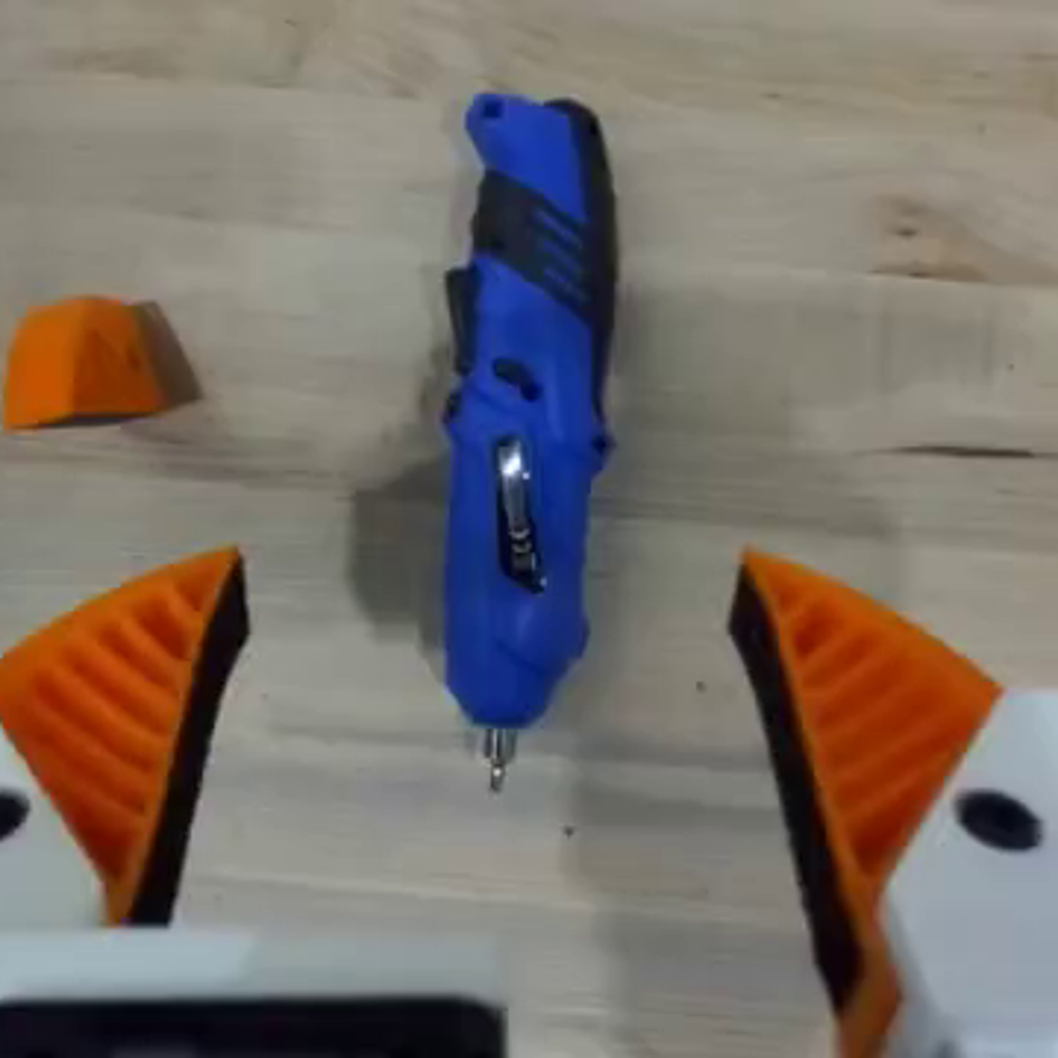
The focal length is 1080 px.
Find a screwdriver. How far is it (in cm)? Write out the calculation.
Location: (524, 415)
Edge pixels: (514, 733), (538, 102)
Apparent size = sqrt((538 - 514)^2 + (733 - 102)^2) = 631 px
Physical size ≈ 20.4 cm
Depth = focal length * physical size / apparent size = 1080 * 20.4 / 631 = 34.9 cm
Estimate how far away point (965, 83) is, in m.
0.37
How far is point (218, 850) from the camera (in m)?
0.40
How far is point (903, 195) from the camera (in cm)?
37.3
